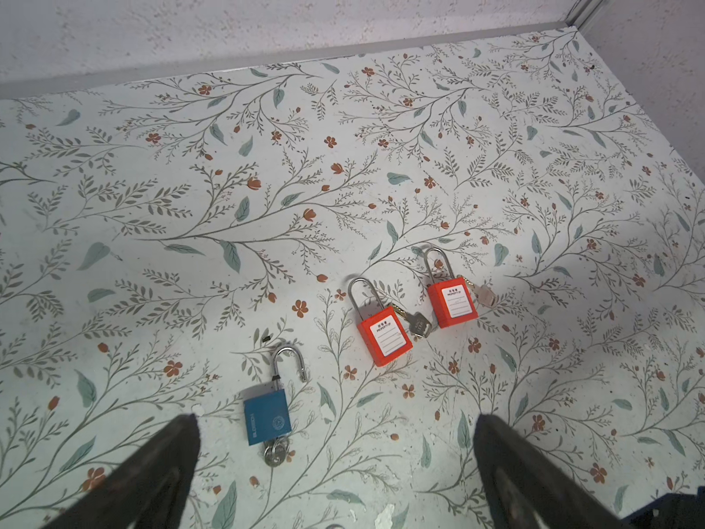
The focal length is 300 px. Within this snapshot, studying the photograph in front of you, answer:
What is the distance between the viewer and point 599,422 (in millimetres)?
345

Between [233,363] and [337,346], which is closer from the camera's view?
[233,363]

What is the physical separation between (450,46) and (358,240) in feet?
1.31

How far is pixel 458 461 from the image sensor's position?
0.971 ft

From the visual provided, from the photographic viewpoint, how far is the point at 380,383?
0.996ft

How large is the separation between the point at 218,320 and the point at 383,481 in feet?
0.69

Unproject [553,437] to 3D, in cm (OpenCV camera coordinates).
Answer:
(21.1, 17.0, 32.7)

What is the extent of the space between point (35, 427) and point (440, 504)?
0.35 m

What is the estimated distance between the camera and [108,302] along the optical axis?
0.27m

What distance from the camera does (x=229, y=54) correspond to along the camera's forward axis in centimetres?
42.0

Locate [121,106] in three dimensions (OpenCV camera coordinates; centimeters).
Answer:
(-27.6, -17.7, 33.8)

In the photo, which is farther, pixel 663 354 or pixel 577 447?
pixel 663 354

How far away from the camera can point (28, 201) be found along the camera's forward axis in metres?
0.28

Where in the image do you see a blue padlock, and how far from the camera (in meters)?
[267,419], 0.256 meters

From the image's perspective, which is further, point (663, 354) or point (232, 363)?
point (663, 354)

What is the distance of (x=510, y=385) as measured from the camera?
33.5cm

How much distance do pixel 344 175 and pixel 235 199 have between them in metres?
0.14

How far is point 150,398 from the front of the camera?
0.25 meters
